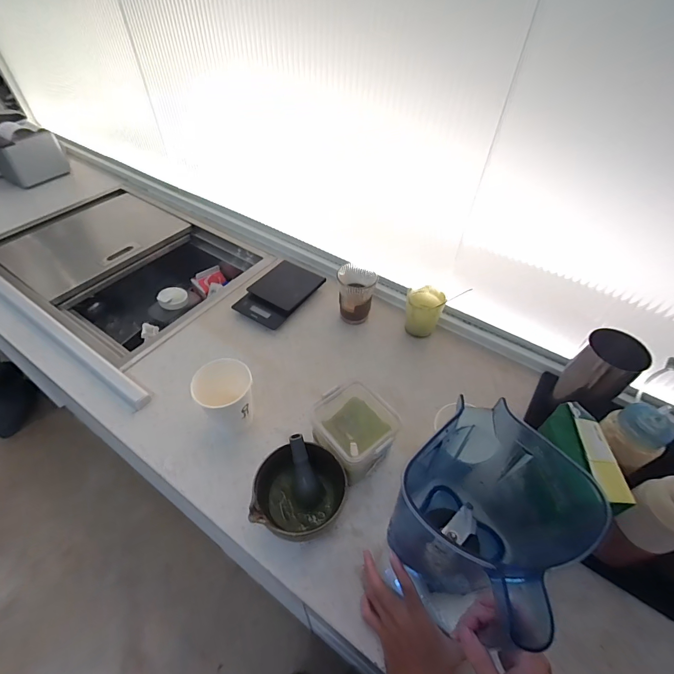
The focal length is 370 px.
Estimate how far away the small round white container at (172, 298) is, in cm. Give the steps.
Edge pixels: (156, 298), (188, 298)
Real span ≈ 8.1 cm
Span in the image = 188 - 156 = 32 px
Distance = focal length * real span / span in the image = 370 * 8.1 / 32 = 93.7 cm
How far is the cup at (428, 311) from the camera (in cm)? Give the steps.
Edge pixels: (426, 285), (425, 337)
Real span ≈ 10.7 cm
Span in the image = sqrt((426 - 425)^2 + (337 - 285)^2) = 52 px
Distance = focal length * real span / span in the image = 370 * 10.7 / 52 = 76.1 cm
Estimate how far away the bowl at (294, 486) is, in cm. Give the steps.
Edge pixels: (320, 446), (276, 534)
Real span ≈ 14.0 cm
Span in the image = sqrt((320 - 276)^2 + (534 - 446)^2) = 98 px
Distance = focal length * real span / span in the image = 370 * 14.0 / 98 = 52.9 cm
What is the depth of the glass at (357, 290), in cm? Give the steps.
Edge pixels: (351, 264), (351, 324)
Real span ≈ 12.7 cm
Span in the image = 324 - 264 = 60 px
Distance = focal length * real span / span in the image = 370 * 12.7 / 60 = 78.3 cm
